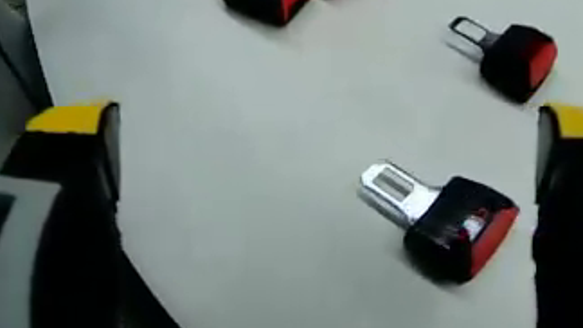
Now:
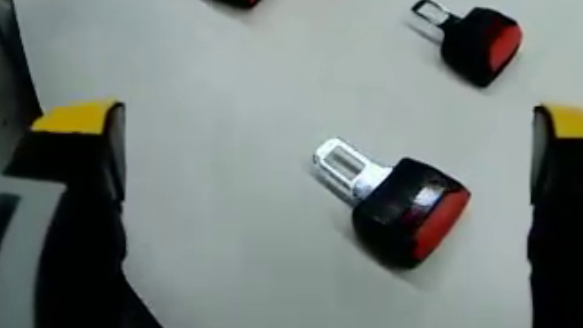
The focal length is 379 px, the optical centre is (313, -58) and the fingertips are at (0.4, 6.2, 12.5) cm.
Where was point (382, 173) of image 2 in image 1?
[432, 194]
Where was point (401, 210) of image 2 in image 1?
[457, 230]
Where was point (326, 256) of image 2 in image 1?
[372, 274]
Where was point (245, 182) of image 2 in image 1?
[288, 205]
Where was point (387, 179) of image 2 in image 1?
[438, 199]
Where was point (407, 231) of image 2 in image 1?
[463, 250]
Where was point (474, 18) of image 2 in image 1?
[511, 36]
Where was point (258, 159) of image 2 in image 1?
[300, 181]
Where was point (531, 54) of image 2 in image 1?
[564, 70]
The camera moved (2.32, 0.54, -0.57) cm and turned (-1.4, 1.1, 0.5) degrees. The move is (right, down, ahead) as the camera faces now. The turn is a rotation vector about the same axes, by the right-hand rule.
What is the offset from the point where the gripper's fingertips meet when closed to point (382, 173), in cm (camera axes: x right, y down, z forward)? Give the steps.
In image 1: (432, 194)
Lens distortion: too large to triangulate
Depth: about 18.0 cm
Right of the camera: about 3.8 cm
Down from the camera: about 12.9 cm
From the fingertips = (right, down, depth) - fingertips = (3.8, 12.9, 18.0) - (0.4, 6.2, 12.5) = (3.4, 6.7, 5.5) cm
Between the fingers? no
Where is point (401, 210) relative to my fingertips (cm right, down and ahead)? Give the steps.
In image 1: (457, 230)
Lens distortion: too large to triangulate
Depth: about 14.3 cm
Right of the camera: about 4.2 cm
Down from the camera: about 12.7 cm
From the fingertips = (right, down, depth) - fingertips = (4.2, 12.7, 14.3) - (0.4, 6.2, 12.5) = (3.8, 6.5, 1.8) cm
Between the fingers? no
